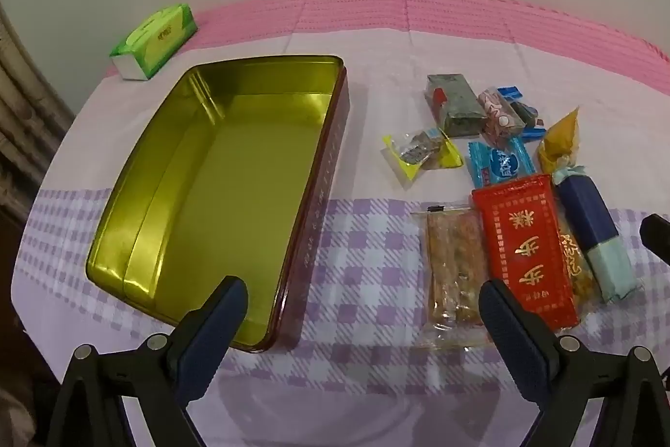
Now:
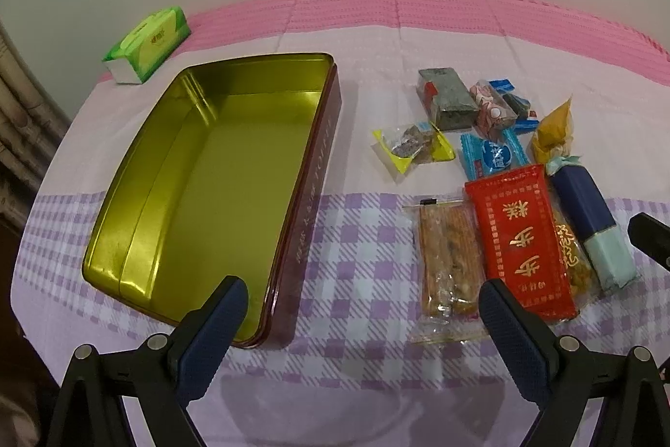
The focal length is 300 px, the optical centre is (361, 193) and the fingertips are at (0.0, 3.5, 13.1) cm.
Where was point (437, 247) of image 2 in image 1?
[444, 255]
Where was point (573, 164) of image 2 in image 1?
[579, 174]
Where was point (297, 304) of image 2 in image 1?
[304, 308]
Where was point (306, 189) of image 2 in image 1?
[315, 192]
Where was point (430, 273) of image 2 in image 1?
[436, 281]
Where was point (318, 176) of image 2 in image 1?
[327, 181]
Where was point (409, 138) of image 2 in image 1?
[417, 144]
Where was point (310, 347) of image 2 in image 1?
[316, 351]
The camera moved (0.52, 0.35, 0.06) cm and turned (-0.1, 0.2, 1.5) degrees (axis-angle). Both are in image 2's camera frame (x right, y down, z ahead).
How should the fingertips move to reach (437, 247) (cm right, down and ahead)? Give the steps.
Match in image 1: (444, 255)
Lens distortion: small
Without the rotation = (444, 255) rotated by (0.1, -0.2, -1.5) degrees = (444, 252)
Parallax in x = 444 - 437 = 7 px, too small to triangulate
Depth ≈ 17.9 cm
Right of the camera ≈ 4.7 cm
Down from the camera ≈ 3.3 cm
From the fingertips = (right, down, depth) - fingertips = (4.7, 3.3, 17.9) - (0.0, 3.5, 13.1) = (4.7, -0.2, 4.8) cm
Between the fingers? no
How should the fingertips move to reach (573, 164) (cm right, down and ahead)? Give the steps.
Match in image 1: (579, 174)
Lens distortion: too large to triangulate
Depth ≈ 19.1 cm
Right of the camera ≈ 16.7 cm
Down from the camera ≈ -2.3 cm
From the fingertips = (right, down, depth) - fingertips = (16.7, -2.3, 19.1) - (0.0, 3.5, 13.1) = (16.7, -5.8, 6.0) cm
Between the fingers? no
